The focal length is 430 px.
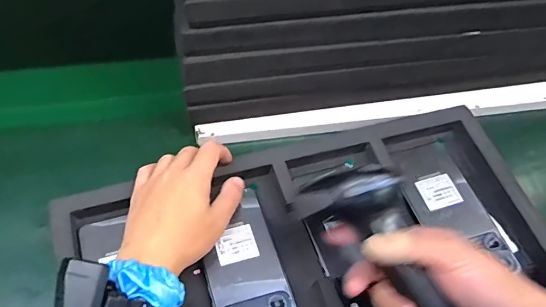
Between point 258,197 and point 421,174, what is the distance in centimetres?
18.7

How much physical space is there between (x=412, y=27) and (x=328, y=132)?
142 millimetres

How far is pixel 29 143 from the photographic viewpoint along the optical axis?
1.492 ft

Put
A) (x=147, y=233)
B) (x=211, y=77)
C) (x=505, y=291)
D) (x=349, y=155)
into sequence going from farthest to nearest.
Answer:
(x=349, y=155) → (x=211, y=77) → (x=147, y=233) → (x=505, y=291)

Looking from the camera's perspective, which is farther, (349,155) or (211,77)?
(349,155)

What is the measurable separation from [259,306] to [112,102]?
1.024ft

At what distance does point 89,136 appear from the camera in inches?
18.83

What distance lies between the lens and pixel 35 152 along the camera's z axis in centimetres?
45.4

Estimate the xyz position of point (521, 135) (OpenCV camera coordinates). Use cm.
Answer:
(31.2, -2.0, 58.7)

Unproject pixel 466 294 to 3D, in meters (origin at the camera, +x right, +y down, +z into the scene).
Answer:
(0.135, 0.100, 0.311)

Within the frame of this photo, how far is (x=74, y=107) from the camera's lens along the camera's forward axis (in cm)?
51.1

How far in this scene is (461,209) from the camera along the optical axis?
18.81 inches

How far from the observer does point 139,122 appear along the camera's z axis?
19.69 inches

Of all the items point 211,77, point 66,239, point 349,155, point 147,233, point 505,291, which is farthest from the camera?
point 349,155

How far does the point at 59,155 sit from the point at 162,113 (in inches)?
5.16

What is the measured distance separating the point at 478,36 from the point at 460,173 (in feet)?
0.488

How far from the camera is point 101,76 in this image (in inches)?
23.61

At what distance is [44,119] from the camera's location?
48.2 centimetres

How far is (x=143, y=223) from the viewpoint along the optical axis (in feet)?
1.142

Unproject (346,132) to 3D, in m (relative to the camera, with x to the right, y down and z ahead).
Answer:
(0.083, -0.023, 0.517)

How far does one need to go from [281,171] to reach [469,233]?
8.07 inches

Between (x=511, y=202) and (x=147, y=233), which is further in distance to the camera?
(x=511, y=202)

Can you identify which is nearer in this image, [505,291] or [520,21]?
[505,291]
